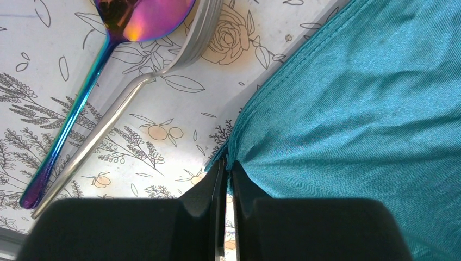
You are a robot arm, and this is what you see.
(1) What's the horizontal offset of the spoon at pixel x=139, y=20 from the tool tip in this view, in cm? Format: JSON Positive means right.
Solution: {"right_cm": -3.3}
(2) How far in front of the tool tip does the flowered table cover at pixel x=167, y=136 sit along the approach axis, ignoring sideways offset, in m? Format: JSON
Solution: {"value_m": 0.007}
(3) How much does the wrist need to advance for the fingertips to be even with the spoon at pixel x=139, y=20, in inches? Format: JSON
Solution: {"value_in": 0.4}
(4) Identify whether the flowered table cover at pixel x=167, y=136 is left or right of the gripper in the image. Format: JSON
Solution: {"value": "left"}
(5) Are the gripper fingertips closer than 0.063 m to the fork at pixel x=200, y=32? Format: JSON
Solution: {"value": false}
